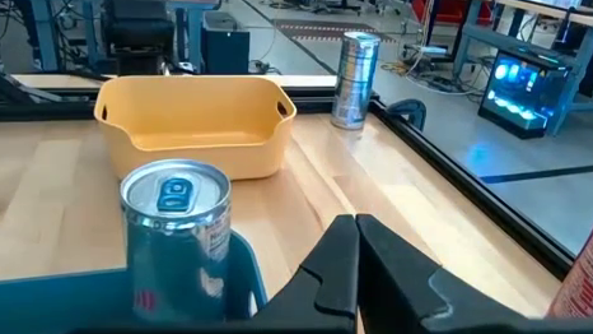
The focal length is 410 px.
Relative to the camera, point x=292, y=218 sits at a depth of 0.4 m.
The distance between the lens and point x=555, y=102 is 2.9 m.
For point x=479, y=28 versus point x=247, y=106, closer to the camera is point x=247, y=106.
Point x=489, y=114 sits 3.2 m from the camera.
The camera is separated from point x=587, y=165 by 2.6 m.
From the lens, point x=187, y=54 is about 2.1 m away.
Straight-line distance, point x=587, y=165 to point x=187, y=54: 2.6 m.
